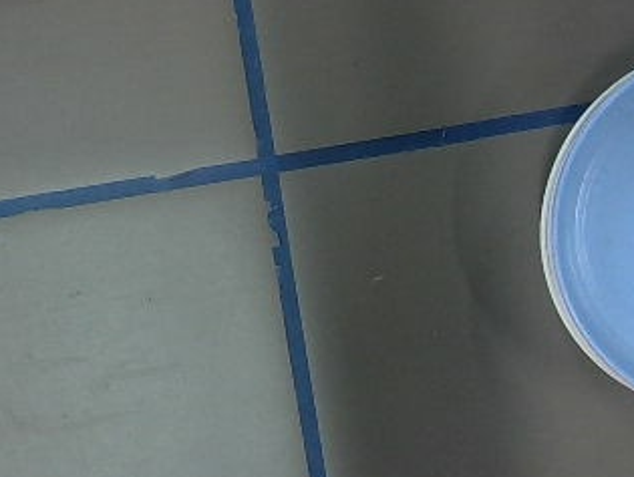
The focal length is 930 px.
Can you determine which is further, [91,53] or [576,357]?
[576,357]

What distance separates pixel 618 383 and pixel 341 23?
264 mm

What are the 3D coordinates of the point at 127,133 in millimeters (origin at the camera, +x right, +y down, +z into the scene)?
(-108, -59, 523)

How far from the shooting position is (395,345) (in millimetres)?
548

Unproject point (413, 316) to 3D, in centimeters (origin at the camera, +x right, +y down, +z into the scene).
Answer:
(5.5, 4.5, 54.7)

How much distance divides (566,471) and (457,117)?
0.713ft

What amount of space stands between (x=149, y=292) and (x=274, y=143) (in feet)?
0.367

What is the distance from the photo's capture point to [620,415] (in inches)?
22.15

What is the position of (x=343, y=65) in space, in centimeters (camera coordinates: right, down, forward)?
(1.5, -9.8, 52.7)

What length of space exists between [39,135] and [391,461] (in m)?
0.278

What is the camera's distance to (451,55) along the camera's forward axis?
53.0 centimetres

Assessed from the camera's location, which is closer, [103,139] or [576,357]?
[103,139]

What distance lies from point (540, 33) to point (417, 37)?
0.228 feet

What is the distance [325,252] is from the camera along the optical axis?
21.22 inches

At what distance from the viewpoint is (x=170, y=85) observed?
1.710 ft

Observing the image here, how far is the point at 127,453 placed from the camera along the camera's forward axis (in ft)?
1.786

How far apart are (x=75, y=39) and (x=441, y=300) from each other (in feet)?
0.844

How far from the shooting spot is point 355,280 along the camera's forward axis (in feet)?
1.779

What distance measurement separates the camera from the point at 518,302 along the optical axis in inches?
21.68

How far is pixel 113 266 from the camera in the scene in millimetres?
531

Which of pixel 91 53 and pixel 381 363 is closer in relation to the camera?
pixel 91 53
